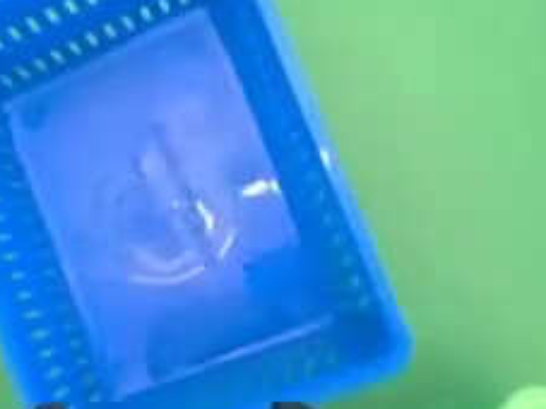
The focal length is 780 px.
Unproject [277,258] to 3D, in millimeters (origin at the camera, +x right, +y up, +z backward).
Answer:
(1, -20, -288)

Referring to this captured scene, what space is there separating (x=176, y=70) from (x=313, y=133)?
0.08 metres

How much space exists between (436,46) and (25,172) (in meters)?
0.15

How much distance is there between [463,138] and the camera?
0.988 ft

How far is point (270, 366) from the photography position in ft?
0.86

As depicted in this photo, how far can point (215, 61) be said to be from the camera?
0.960ft

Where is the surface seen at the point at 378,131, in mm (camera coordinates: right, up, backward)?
(35, 25, -301)

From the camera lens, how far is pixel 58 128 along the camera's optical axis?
290mm

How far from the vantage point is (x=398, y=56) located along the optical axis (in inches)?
11.96

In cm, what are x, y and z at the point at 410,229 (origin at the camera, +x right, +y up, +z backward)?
(4.7, -1.0, -29.7)

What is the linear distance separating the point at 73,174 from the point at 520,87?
16.0 cm

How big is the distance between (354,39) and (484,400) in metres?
0.14

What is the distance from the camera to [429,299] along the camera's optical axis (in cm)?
29.5

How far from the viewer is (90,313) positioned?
28.5 cm

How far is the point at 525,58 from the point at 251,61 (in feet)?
0.31

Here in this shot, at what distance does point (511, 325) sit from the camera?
294 millimetres

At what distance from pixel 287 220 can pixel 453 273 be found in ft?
0.20

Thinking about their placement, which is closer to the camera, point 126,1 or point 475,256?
point 126,1

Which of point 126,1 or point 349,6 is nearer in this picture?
point 126,1

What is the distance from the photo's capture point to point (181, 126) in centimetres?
29.1
